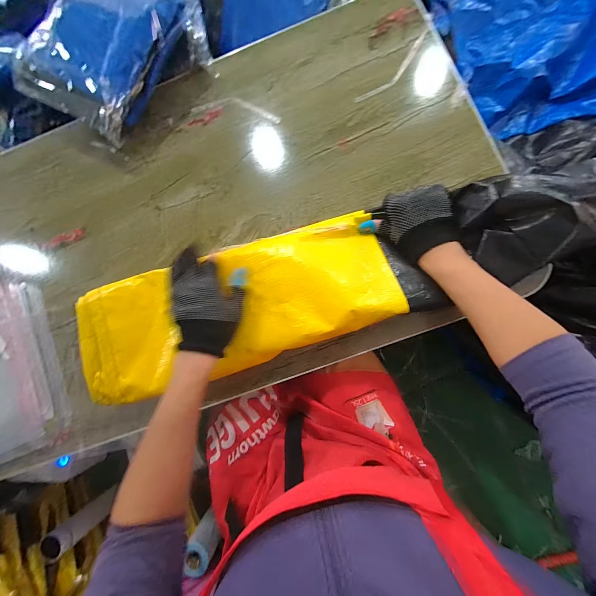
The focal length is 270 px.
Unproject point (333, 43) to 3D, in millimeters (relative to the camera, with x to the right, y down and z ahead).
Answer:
(64, -453, 481)

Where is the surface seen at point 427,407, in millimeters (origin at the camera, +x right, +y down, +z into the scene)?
(389, 330, 814)

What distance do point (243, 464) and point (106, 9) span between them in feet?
2.534

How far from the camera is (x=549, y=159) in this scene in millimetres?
527

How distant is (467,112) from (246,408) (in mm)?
613

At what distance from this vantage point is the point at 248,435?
0.465 meters

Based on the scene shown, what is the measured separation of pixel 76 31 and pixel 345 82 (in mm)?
434

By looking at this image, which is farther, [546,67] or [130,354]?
[546,67]

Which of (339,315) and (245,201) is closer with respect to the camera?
(339,315)

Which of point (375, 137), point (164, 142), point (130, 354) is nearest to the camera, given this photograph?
point (130, 354)

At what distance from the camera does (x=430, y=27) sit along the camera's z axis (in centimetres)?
46.1

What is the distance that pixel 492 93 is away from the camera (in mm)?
559

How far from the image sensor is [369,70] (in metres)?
0.472

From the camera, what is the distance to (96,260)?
49.2 cm

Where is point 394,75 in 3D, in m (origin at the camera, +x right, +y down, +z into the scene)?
(0.166, -0.382, 0.466)

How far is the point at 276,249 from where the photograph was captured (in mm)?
399

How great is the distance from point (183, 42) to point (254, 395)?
25.27 inches

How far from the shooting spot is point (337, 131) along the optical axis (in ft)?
1.527

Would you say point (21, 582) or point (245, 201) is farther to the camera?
point (21, 582)

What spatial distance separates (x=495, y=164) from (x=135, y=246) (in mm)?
610

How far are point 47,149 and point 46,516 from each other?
94.3 centimetres

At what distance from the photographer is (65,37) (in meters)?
0.420

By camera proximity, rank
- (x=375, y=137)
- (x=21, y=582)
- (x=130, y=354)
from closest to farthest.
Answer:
(x=130, y=354), (x=375, y=137), (x=21, y=582)
